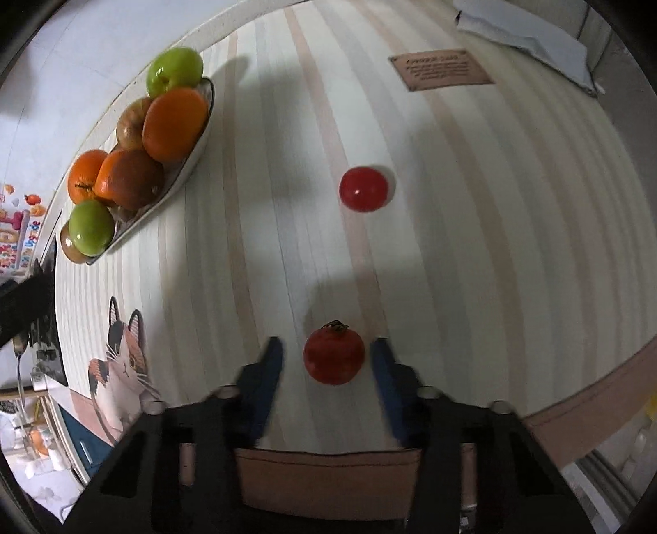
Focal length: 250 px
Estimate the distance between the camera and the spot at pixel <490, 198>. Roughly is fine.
The spot at pixel <490, 198> is at a depth of 120 mm.
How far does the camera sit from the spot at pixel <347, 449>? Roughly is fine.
The camera's distance to the spot at pixel <347, 449> comes out to 135 mm.
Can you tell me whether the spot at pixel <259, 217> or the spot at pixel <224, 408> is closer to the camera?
Looking at the spot at pixel <259, 217> and the spot at pixel <224, 408>, what sits nearer the lens is the spot at pixel <224, 408>.
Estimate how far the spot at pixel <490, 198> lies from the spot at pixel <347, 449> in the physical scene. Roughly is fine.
Measured in 3D, the distance from the spot at pixel <347, 449> to the spot at pixel <490, 198> is 175 mm.
